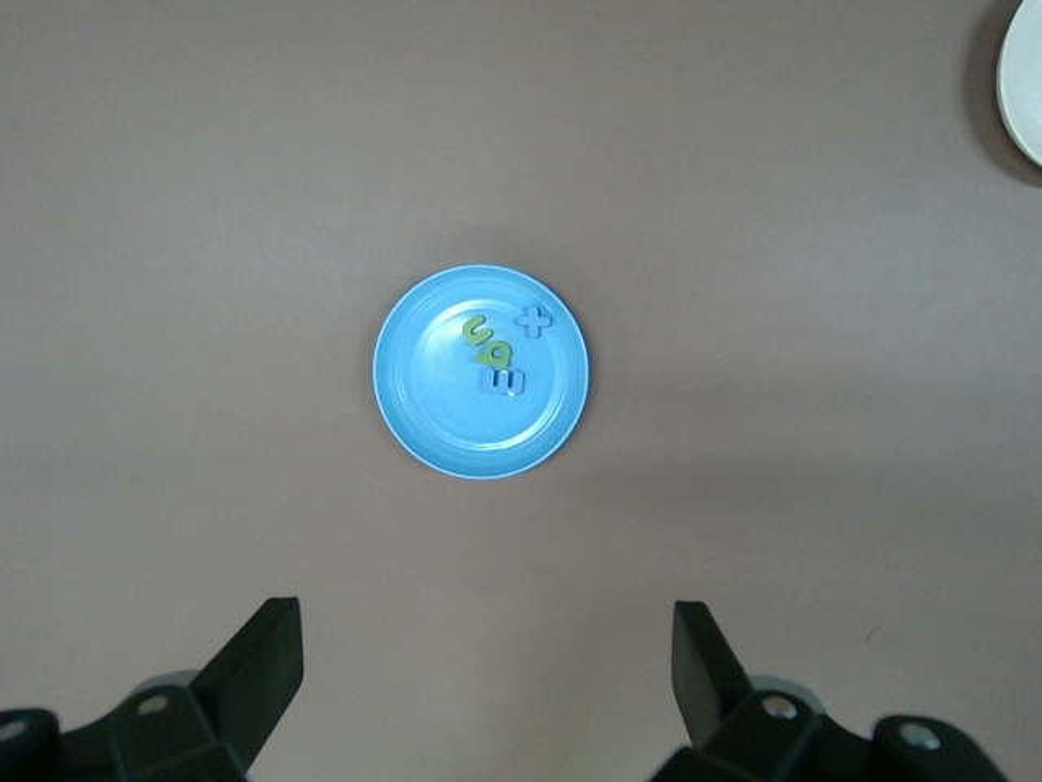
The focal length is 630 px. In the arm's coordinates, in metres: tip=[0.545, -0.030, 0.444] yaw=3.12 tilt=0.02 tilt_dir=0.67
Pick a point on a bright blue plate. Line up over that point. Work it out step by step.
Bright blue plate: at (479, 362)
Where the gripper would land: (522, 417)
Gap right in the image ≈ -0.040 m
Gap up in the image ≈ 0.053 m
Image right, in the arm's axes = (cos(yaw), sin(yaw)) = (cos(3.12), sin(3.12)) = (-1.000, 0.022)
Image up, in the arm's axes = (-sin(yaw), cos(yaw)) = (-0.022, -1.000)
Move = gap right · image right + gap up · image up = -0.040 · (-1.000, 0.022) + 0.053 · (-0.022, -1.000) = (0.039, -0.054) m
Goal = tip + move = (0.545, -0.030) + (0.039, -0.054) = (0.584, -0.084) m
Distance to move = √(0.039² + (-0.054)²) = 0.067 m
Lined up before moving (within 0.02 m)? 0.067 ≥ 0.02, so no
